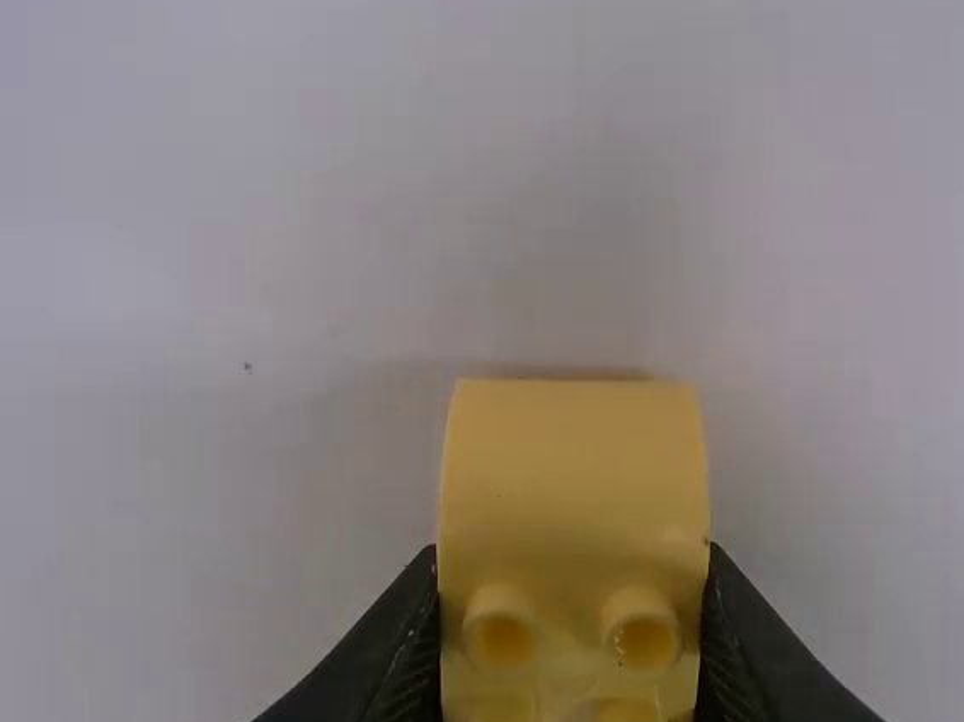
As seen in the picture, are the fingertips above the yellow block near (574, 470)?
No.

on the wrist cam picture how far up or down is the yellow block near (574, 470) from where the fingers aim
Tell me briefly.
Estimate: 22 mm up.

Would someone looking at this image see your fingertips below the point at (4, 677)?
No.

